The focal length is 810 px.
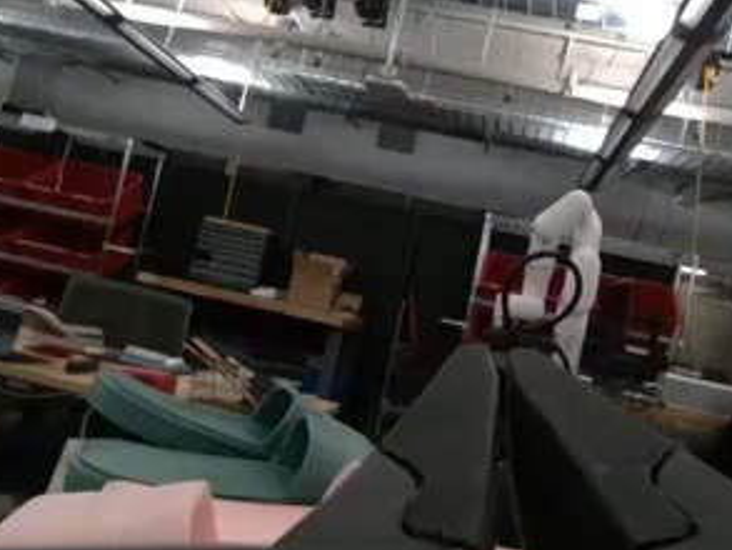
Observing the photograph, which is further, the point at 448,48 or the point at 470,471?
the point at 448,48

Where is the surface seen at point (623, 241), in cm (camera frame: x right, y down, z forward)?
(166.3, -21.8, 510.7)

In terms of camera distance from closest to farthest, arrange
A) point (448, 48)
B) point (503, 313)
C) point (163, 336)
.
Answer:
point (503, 313), point (163, 336), point (448, 48)

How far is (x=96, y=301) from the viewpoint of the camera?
3147mm

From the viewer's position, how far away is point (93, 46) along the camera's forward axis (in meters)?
5.367

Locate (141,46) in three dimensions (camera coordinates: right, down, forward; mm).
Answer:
(-1375, -1411, 5056)

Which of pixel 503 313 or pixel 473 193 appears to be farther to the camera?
pixel 473 193

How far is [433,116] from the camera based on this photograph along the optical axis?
5180 mm

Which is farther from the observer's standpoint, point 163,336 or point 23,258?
point 23,258

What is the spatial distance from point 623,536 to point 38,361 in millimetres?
2499

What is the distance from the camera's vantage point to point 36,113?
5.372 metres

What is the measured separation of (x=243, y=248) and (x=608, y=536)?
201.67 inches

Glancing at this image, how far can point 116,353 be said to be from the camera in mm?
2690

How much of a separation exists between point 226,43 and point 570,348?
11.280 ft

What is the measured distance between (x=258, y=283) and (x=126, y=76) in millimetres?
1730

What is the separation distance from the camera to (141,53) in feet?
17.371

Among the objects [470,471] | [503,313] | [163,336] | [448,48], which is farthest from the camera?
[448,48]

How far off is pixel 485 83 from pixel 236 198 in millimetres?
1734

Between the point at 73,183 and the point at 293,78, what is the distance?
1.499m

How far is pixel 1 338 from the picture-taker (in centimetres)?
227.9

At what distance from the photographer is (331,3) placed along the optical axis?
4.600 metres

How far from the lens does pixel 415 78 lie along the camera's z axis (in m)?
4.993

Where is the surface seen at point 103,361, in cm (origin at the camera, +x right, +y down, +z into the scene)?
(-78.3, 25.7, 250.7)
